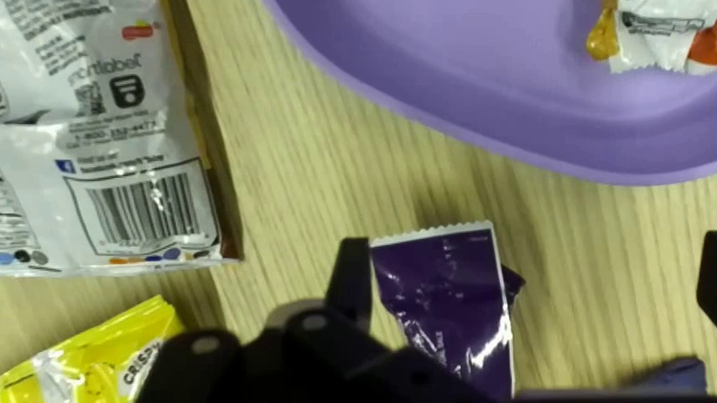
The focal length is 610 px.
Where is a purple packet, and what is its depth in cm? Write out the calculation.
Position in the image: (439, 276)
Edge pixels: (401, 327), (508, 305)
Apparent size = √((508 − 401)² + (327 − 305)²) = 109 px
True size ≈ 3.5 cm
Distance from the camera = focal length × true size ÷ apparent size = 610 × 3.5 ÷ 109 = 19.6 cm
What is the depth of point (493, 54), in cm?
20.4
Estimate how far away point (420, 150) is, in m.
0.216
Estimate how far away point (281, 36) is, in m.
0.209
